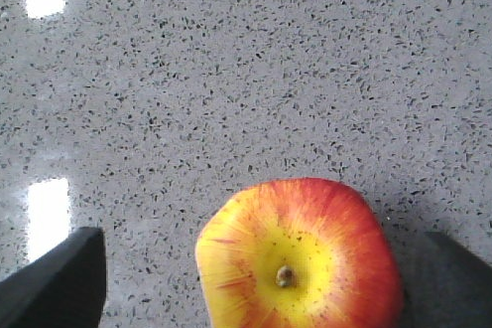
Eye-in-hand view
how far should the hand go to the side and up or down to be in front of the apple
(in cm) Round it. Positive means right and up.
(+1, -2)

